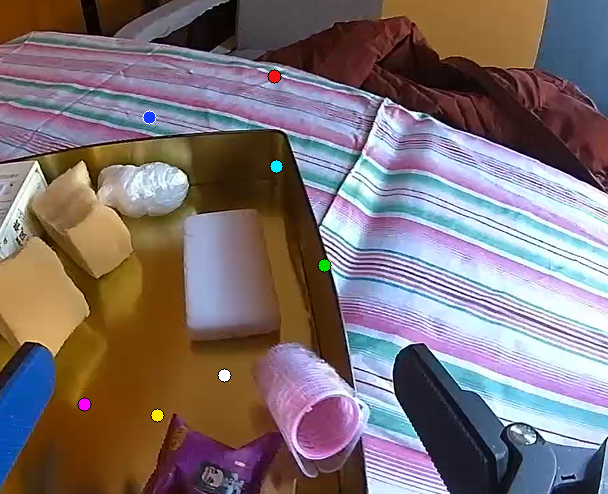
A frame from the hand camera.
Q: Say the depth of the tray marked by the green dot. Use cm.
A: 22.4 centimetres.
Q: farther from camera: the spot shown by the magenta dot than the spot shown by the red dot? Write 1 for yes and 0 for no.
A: 0
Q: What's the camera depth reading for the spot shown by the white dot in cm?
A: 23.6 centimetres.
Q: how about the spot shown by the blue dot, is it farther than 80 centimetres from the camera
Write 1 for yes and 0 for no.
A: 0
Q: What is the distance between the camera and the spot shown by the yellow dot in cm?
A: 21.4 centimetres.
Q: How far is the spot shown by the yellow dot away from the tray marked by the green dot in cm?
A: 12.9 centimetres.
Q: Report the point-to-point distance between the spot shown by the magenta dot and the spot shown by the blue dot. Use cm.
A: 31.9 centimetres.
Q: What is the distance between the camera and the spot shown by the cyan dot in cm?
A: 32.8 centimetres.
